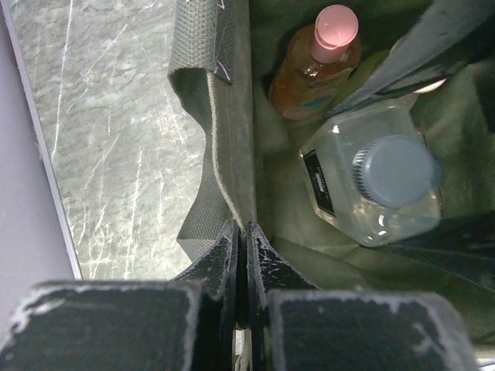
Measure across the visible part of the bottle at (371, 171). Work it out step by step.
Actual size: about 7.2 cm
Edge pixels: (353, 112), (393, 241)
Size in pixels = sqrt((393 - 353)^2 + (241 - 112)^2) = 135 px
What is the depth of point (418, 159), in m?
0.14
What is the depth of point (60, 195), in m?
0.43
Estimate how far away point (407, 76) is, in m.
0.13
